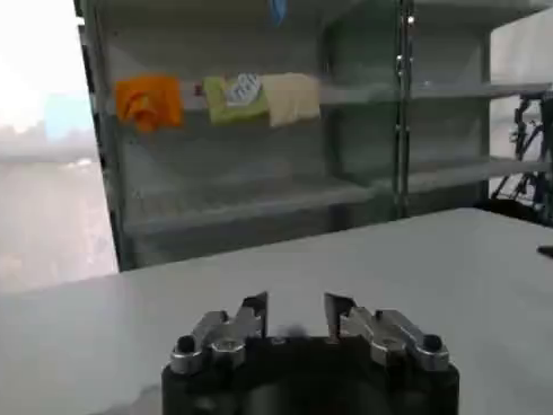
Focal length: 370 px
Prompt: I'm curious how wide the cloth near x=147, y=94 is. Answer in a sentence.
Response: To fit around the cloth near x=147, y=94, the fingers should spread 17.9 centimeters.

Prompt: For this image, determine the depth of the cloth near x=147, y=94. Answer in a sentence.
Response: The picture puts the cloth near x=147, y=94 at a depth of 106.7 centimeters.

